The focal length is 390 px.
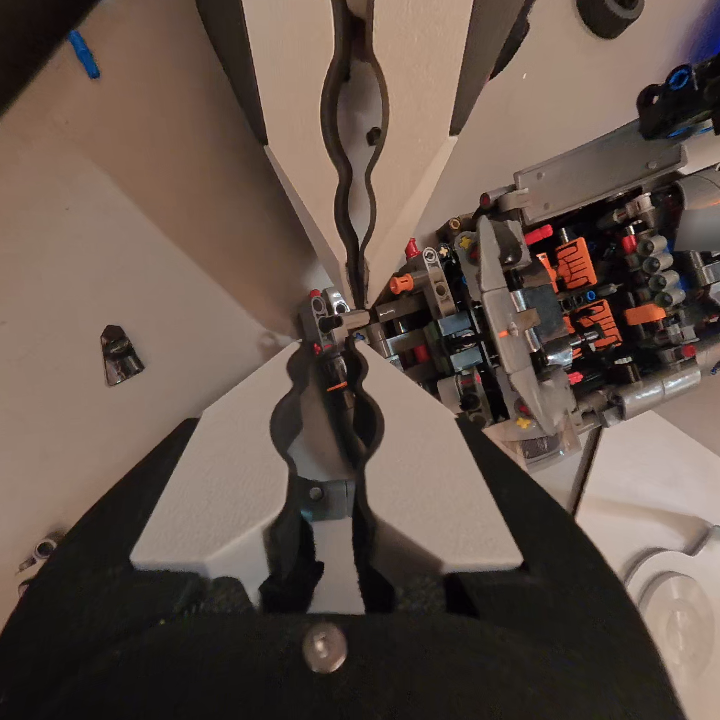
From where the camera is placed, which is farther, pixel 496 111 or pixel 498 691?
pixel 496 111

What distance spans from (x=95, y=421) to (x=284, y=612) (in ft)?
0.368

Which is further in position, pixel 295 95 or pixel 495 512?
pixel 295 95

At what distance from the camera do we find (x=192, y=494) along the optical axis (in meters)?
0.070

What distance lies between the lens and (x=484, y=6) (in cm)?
10.4

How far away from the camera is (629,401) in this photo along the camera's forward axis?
179 millimetres

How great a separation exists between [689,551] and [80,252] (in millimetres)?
369

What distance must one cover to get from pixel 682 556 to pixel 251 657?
294 millimetres

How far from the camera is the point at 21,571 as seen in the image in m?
0.121

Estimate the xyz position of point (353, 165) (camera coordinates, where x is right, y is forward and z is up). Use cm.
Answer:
(-0.4, 20.2, 9.7)

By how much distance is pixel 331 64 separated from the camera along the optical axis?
0.371ft

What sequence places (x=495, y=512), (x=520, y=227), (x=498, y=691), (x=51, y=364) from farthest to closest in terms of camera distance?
(x=520, y=227) > (x=51, y=364) > (x=495, y=512) > (x=498, y=691)

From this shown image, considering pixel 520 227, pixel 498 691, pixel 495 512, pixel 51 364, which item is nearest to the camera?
pixel 498 691

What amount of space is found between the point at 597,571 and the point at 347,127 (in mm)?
211

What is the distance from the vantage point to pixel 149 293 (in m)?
0.156

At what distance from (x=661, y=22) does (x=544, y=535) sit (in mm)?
410

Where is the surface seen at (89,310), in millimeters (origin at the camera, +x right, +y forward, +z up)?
(-109, 146, 19)

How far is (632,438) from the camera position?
0.806 feet

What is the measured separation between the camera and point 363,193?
20.2 centimetres

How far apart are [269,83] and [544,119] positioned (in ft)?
0.683

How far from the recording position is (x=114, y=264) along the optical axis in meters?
0.152

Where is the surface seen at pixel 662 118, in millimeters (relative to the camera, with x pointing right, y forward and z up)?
(103, 147, 82)

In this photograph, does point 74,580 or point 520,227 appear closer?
point 74,580
